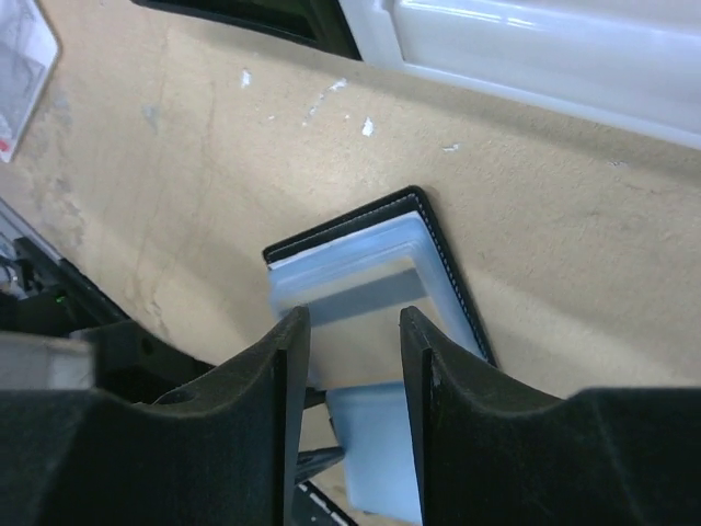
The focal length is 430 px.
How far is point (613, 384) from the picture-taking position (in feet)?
0.507

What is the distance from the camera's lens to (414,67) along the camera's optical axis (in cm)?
12.2

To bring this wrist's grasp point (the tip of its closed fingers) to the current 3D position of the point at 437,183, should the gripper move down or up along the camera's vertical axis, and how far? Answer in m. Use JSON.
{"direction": "up", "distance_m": 0.049}

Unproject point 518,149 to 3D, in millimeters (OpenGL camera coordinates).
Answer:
(55, 41, -147)

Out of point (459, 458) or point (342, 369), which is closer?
point (459, 458)

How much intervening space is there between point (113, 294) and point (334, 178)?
10.52 inches

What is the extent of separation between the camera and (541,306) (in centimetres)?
16.0

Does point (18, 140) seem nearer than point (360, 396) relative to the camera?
No

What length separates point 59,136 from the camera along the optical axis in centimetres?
32.3

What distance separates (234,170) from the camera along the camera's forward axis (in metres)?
0.228

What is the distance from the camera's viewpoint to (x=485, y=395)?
74 millimetres

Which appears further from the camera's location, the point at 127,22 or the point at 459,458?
the point at 127,22

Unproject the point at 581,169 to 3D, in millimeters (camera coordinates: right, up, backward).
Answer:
(72, 32, -138)

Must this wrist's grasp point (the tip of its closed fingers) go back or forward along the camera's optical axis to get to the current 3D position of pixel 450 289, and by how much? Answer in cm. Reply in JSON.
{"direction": "forward", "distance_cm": 2.0}

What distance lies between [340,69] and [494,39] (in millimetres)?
87

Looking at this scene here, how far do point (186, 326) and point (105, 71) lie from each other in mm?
173

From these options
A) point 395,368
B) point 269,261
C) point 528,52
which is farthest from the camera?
point 269,261

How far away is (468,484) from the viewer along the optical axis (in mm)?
63

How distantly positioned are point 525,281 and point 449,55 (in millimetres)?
87

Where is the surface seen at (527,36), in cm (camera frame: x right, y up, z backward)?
(3.9, 5.3, -9.7)

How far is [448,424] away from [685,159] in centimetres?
11.1

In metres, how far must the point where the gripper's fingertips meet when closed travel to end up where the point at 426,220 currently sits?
0.048

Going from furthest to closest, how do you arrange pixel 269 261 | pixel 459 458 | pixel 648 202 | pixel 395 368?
pixel 269 261 → pixel 395 368 → pixel 648 202 → pixel 459 458

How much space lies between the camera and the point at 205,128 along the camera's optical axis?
0.230 m

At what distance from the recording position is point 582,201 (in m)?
0.141

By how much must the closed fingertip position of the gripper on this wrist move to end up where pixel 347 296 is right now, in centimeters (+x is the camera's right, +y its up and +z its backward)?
(-0.3, 0.3, -4.4)

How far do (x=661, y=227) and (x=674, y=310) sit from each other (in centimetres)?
2.8
